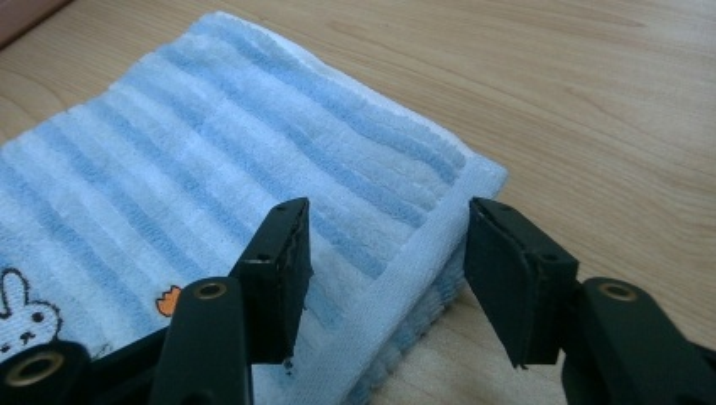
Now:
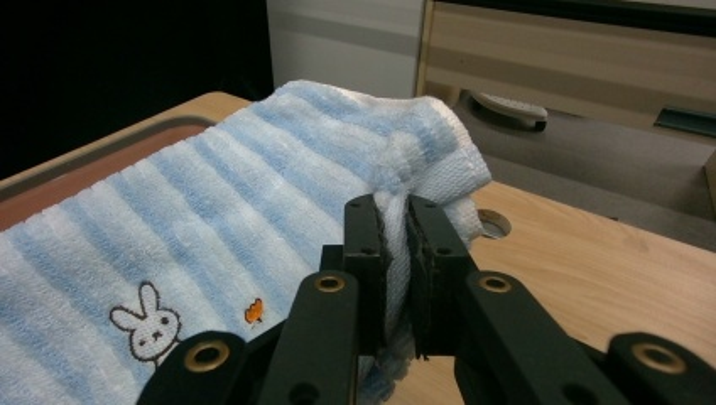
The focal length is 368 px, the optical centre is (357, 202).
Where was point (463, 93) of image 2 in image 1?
out of view
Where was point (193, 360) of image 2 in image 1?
on the gripper
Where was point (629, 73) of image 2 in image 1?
out of view
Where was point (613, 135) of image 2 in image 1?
out of view
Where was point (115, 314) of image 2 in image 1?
out of view
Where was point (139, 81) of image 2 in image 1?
out of view
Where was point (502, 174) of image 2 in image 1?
out of view
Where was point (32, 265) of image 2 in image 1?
out of view
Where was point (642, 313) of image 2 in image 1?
out of view
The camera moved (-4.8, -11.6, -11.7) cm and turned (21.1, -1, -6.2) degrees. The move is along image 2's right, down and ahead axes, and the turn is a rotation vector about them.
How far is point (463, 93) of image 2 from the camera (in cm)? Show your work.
Match in image 1: out of view, so can't triangulate
Estimated depth ≈ 204.1 cm
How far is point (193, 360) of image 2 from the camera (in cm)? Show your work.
Match in image 1: it moves with the camera, so can't triangulate
Estimated depth ≈ 5.5 cm
